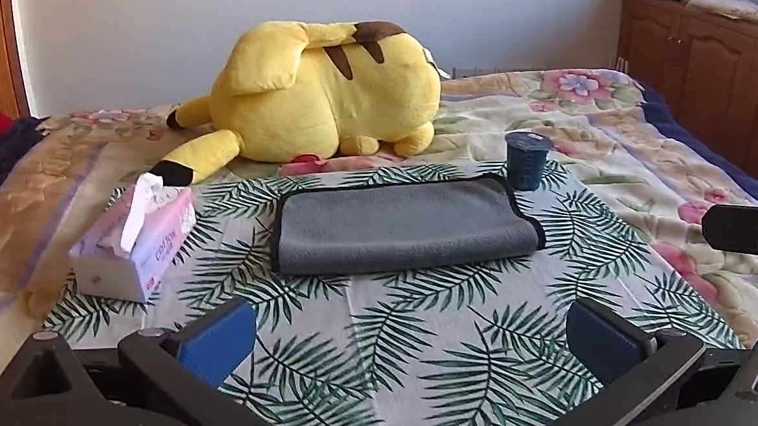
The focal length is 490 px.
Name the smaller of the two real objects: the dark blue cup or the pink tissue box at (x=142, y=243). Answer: the dark blue cup
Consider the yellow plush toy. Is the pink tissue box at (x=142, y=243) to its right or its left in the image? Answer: left
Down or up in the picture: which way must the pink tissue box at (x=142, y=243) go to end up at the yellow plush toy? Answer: up
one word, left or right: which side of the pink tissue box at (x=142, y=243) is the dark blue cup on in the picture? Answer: right
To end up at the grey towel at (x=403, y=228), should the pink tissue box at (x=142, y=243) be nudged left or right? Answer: right
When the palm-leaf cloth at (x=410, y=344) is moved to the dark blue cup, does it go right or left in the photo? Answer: right
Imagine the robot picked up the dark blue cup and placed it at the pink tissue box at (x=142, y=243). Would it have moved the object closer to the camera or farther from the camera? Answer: closer
